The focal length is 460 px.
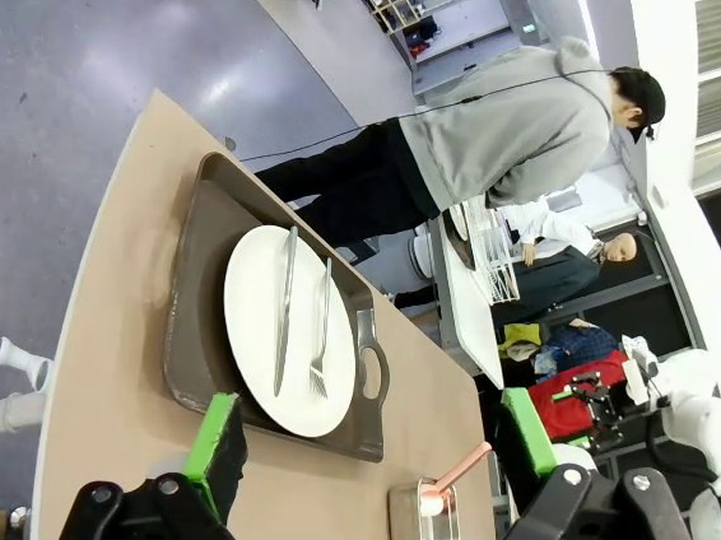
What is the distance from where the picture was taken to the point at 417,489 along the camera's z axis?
0.617m

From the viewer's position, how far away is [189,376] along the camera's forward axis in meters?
0.394

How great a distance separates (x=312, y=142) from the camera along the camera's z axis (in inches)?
109.39

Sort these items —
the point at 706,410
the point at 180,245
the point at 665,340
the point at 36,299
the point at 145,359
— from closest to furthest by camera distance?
the point at 145,359 < the point at 180,245 < the point at 706,410 < the point at 36,299 < the point at 665,340

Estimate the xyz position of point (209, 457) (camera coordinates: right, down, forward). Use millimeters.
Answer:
(-38, 48, 107)

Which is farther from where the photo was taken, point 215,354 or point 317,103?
point 317,103

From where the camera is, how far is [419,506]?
0.602 m

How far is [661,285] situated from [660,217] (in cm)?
69.1

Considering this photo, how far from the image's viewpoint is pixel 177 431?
362mm

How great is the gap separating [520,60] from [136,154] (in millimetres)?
1132

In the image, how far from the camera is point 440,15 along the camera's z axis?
183.76 inches

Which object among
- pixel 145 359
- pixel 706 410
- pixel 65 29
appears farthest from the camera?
pixel 65 29

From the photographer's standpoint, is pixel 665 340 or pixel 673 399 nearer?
pixel 673 399

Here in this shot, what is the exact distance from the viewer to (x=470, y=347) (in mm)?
1461

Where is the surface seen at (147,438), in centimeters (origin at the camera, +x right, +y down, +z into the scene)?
(-17.3, 13.6, 33.0)

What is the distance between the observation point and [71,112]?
48.23 inches

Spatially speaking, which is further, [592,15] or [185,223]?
[592,15]

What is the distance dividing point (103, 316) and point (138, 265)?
64 millimetres

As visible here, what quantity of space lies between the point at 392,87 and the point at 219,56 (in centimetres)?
300.4

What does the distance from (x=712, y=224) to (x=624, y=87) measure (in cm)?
368.1

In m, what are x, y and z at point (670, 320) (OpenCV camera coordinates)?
(3.011, 0.482, 3.776)

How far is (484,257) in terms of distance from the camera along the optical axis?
2.003 m

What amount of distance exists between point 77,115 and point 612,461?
4804 millimetres
